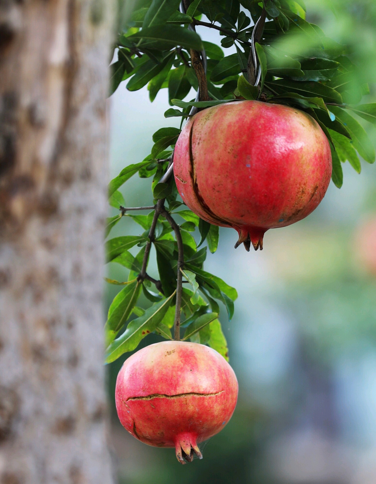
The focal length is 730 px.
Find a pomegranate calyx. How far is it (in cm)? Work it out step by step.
Pixel: (186, 447)
Endpoints: (185, 432), (188, 461)
Apparent size = sqrt((188 - 185)**2 + (461 - 432)**2) = 29 px
Actual size ~ 1.8 cm
Depth = focal length * actual size / apparent size = 730 * 1.8 / 29 = 45.3 cm
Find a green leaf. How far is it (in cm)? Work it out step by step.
Pixel: (308, 89)
Endpoints: (267, 82), (341, 98)
Apparent size = sqrt((341 - 267)**2 + (98 - 82)**2) = 76 px
Actual size ~ 4.8 cm
Depth = focal length * actual size / apparent size = 730 * 4.8 / 76 = 46.1 cm
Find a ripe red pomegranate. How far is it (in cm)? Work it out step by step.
Pixel: (252, 167)
Endpoints: (174, 164), (330, 169)
Apparent size = sqrt((330 - 174)**2 + (169 - 164)**2) = 156 px
Actual size ~ 8.9 cm
Depth = focal length * actual size / apparent size = 730 * 8.9 / 156 = 41.6 cm
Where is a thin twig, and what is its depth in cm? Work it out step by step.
Pixel: (179, 272)
Endpoints: (163, 207), (179, 340)
Apparent size = sqrt((179 - 163)**2 + (340 - 207)**2) = 134 px
Actual size ~ 9.5 cm
Depth = focal length * actual size / apparent size = 730 * 9.5 / 134 = 51.8 cm
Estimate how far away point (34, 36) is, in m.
0.27
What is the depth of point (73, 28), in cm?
28.1
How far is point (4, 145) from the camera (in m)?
0.27
